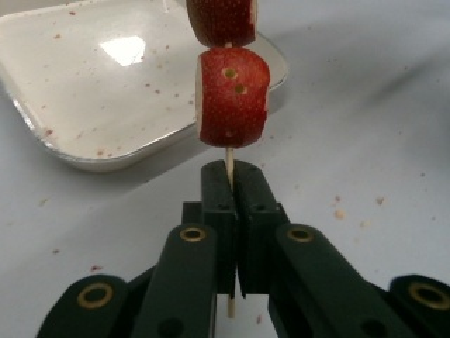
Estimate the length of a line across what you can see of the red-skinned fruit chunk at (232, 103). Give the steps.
Actual size: about 2.8 cm
Edge pixels: (232, 48), (232, 147)
Apparent size = 147 - 48 = 99 px
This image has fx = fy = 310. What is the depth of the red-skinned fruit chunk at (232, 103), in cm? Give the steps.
Depth = focal length * actual size / apparent size = 310 * 2.8 / 99 = 8.8 cm
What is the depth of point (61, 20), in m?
0.19
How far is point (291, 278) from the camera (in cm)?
6.1
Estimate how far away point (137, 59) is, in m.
0.18
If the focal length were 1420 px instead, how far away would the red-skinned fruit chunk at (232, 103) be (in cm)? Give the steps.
Depth = focal length * actual size / apparent size = 1420 * 2.8 / 99 = 40.2 cm
